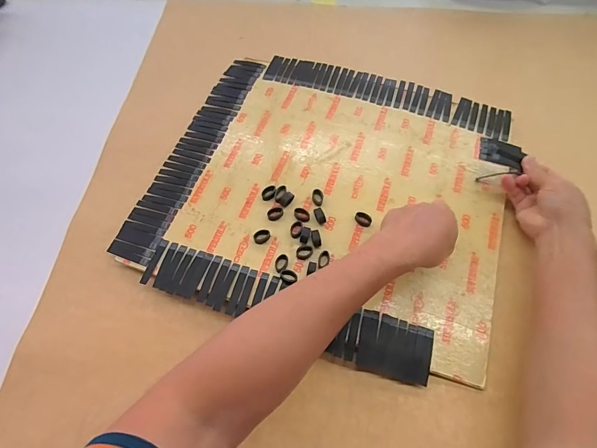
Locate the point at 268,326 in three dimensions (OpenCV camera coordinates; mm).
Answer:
(-23, 78, 265)

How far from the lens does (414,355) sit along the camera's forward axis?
0.37 meters

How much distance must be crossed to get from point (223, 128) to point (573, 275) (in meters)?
0.46

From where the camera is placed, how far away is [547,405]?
0.30 m

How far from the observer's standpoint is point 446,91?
54.4cm

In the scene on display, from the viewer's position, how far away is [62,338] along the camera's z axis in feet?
1.31

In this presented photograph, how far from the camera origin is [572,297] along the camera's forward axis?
13.36 inches

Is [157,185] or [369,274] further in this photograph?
[157,185]

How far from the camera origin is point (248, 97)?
54.6cm

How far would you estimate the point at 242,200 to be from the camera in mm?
459

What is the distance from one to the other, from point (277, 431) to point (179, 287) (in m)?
0.19

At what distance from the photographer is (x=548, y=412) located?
294 millimetres

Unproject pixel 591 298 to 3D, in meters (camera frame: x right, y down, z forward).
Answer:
(0.281, 0.072, 0.332)

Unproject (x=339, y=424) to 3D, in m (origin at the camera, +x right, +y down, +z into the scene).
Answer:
(0.042, 0.206, 0.356)

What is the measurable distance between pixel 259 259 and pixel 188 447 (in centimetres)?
22.0

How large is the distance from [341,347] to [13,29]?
739 millimetres

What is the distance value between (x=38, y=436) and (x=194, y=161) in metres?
0.35

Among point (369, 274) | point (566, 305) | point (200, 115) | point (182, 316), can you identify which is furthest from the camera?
point (200, 115)

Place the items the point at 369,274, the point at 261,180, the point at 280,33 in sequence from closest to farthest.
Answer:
the point at 369,274
the point at 261,180
the point at 280,33

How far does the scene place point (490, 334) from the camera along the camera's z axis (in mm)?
393

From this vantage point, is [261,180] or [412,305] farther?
[261,180]

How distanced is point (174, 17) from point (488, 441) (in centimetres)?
75.7

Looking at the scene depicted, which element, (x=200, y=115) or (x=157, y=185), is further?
(x=200, y=115)
